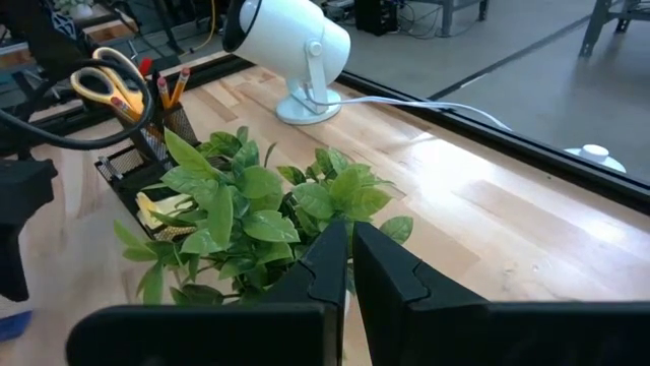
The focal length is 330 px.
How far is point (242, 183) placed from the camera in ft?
0.473

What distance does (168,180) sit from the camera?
140 millimetres

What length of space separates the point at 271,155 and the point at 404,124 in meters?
0.186

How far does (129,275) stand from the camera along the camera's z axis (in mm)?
318

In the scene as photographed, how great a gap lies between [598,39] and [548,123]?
4.675ft

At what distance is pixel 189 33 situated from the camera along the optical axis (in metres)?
3.561

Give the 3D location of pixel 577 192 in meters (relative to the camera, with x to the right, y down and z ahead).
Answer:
(0.247, 0.013, 0.318)

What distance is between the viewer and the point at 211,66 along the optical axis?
72.1cm

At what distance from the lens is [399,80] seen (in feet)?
8.138

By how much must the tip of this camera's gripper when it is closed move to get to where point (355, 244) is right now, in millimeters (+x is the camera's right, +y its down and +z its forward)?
(-1, 0, -13)

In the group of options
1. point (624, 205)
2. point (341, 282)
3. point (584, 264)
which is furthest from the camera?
point (624, 205)

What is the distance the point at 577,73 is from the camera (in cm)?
222.0

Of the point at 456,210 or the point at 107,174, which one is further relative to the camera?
the point at 107,174

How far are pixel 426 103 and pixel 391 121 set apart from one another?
0.052 metres

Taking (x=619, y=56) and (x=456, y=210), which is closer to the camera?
(x=456, y=210)

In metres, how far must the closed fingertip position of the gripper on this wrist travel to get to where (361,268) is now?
0.018

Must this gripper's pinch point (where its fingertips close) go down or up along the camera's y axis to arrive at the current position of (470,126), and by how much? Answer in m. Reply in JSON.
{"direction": "up", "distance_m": 0.083}

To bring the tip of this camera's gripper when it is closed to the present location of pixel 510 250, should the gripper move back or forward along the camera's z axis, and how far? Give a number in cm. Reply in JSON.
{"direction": "forward", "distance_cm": 17.2}

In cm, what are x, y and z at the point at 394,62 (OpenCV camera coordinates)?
(59.3, -97.8, 276.5)

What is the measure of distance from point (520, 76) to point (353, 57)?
1.354m

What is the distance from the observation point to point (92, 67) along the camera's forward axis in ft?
1.309

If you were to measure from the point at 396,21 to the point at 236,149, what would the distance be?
142.50 inches

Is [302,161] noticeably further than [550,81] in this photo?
No

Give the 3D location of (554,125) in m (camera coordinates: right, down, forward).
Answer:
(1.277, -0.298, 1.817)

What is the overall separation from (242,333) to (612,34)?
12.001 feet

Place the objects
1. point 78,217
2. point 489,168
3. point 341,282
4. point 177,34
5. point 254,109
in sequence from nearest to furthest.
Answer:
point 341,282
point 489,168
point 78,217
point 254,109
point 177,34

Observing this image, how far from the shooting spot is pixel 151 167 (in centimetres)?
38.2
